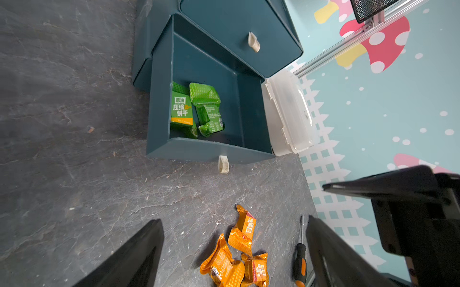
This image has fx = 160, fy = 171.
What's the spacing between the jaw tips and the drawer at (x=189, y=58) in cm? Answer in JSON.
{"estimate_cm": 25.9}
